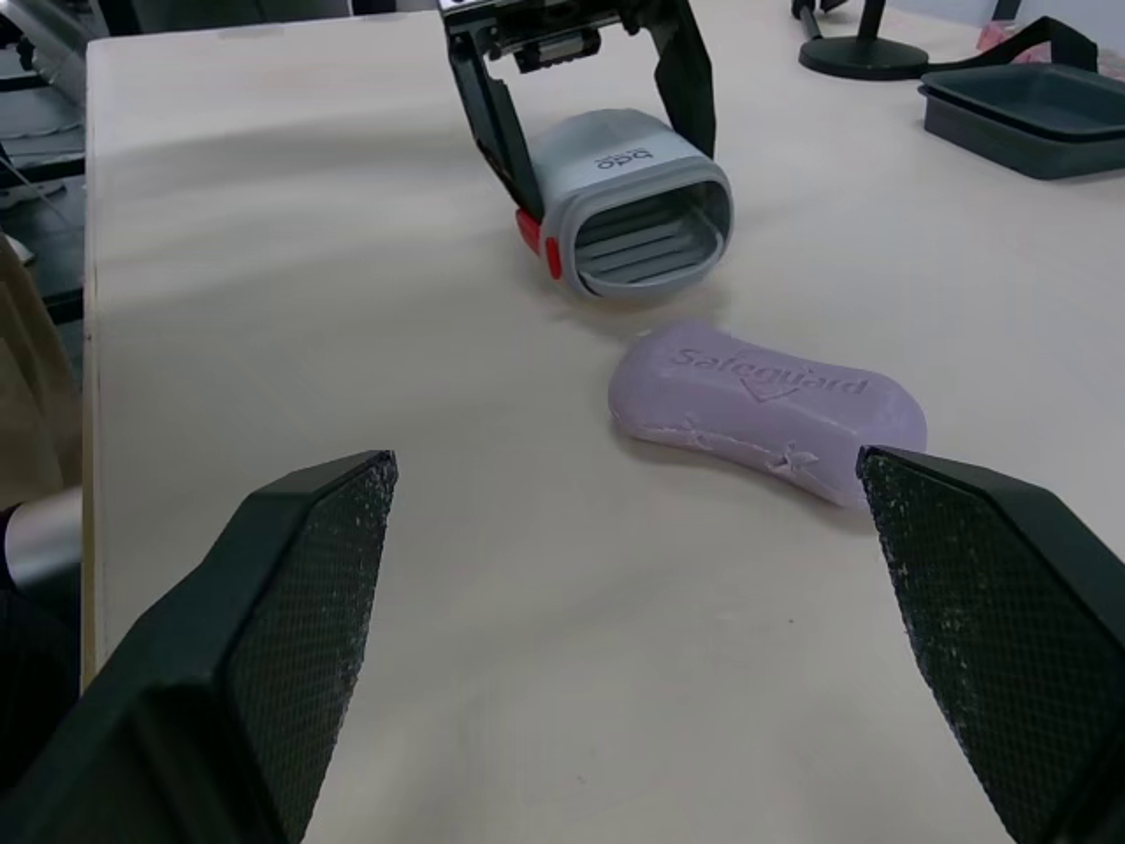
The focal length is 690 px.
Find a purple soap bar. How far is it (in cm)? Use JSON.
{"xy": [791, 417], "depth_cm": 18.4}
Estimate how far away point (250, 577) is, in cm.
6.3
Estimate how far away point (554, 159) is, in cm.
25.8
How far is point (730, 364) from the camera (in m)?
0.198
